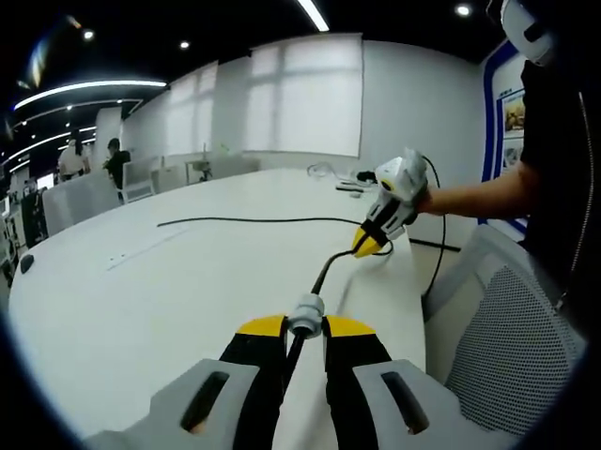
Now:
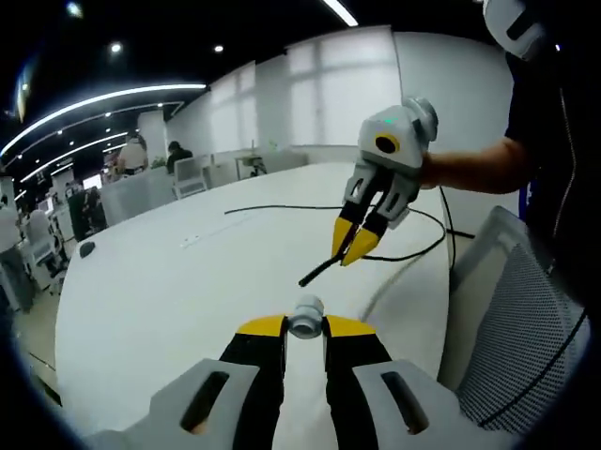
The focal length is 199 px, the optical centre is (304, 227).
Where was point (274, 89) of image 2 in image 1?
[233, 91]
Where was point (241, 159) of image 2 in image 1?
[192, 164]
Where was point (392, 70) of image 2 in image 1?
[356, 79]
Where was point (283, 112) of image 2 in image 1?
[238, 115]
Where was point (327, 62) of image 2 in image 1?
[290, 66]
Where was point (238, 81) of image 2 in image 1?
[198, 81]
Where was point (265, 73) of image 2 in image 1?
[226, 74]
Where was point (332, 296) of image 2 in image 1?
hidden
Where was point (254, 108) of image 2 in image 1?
[210, 110]
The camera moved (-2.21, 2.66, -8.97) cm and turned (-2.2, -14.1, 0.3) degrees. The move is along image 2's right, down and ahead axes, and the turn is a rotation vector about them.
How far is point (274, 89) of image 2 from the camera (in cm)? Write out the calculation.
In image 1: (233, 91)
Lens distortion: too large to triangulate
Depth by eye ≈ 260.2 cm
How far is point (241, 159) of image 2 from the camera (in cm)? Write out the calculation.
In image 1: (192, 164)
Lens distortion: too large to triangulate
Depth by eye ≈ 309.8 cm
